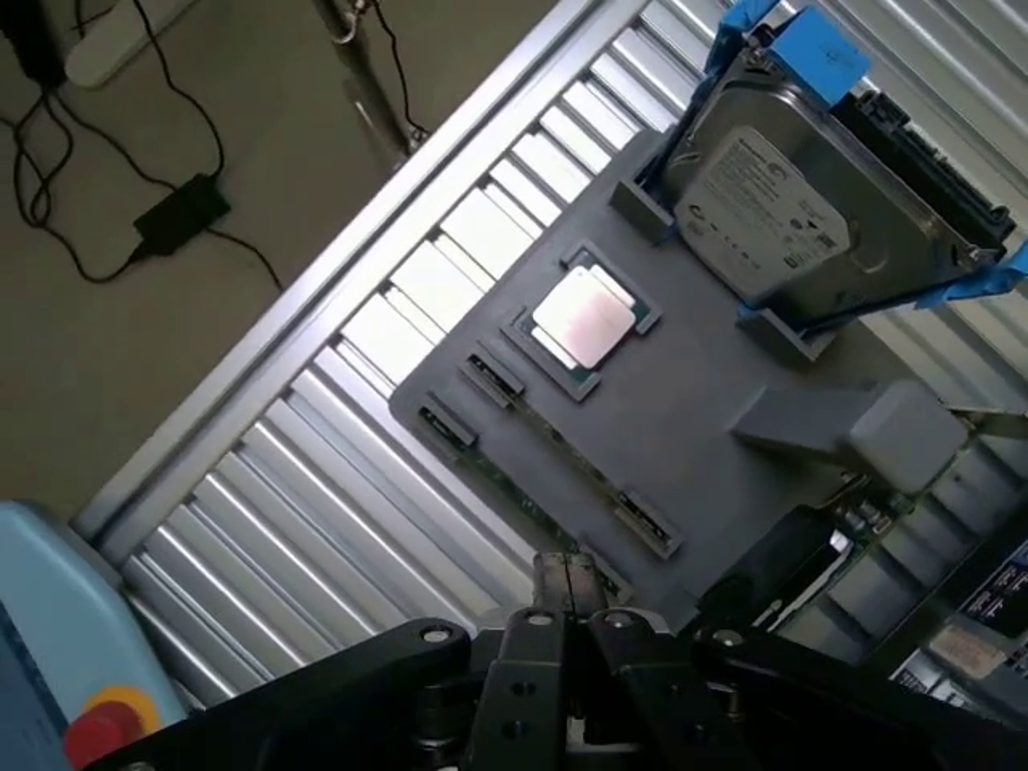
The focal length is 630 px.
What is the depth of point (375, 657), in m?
0.095
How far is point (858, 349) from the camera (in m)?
0.336
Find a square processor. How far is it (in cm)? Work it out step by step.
Position in the image: (583, 317)
Opposite edges: (552, 352), (615, 283)
Apparent size = sqrt((615 - 552)**2 + (352 - 283)**2) = 93 px
Physical size ~ 4.8 cm
Depth = focal length * physical size / apparent size = 630 * 4.8 / 93 = 32.5 cm
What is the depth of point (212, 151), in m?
1.215
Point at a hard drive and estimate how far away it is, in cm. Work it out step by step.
Position in the image: (826, 212)
Opposite edges: (709, 97), (914, 294)
Apparent size = sqrt((914 - 709)**2 + (294 - 97)**2) = 284 px
Physical size ~ 9.9 cm
Depth = focal length * physical size / apparent size = 630 * 9.9 / 284 = 22.0 cm
